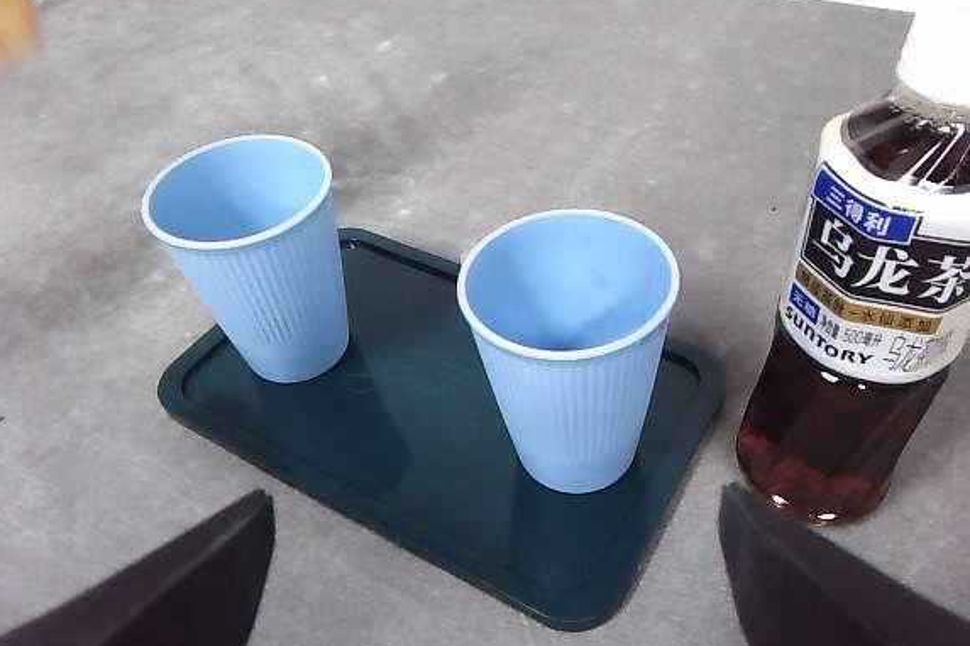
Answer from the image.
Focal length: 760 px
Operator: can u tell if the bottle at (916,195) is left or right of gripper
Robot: Right
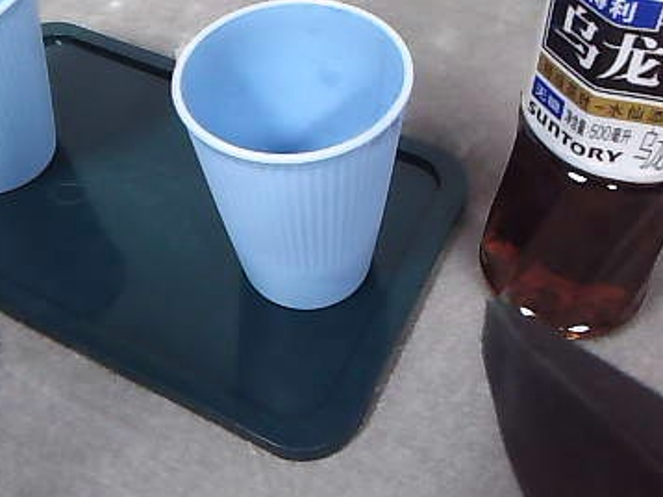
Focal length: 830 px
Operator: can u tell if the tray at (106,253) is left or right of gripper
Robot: Left
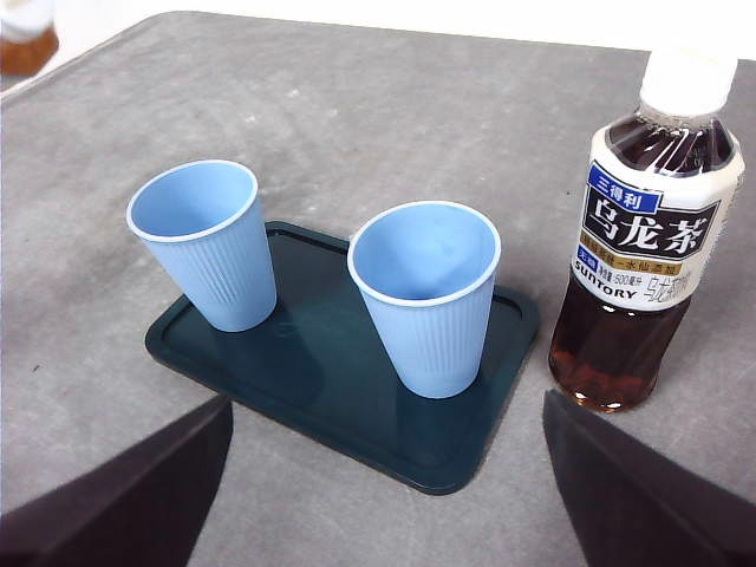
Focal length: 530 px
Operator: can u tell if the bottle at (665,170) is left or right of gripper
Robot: Right
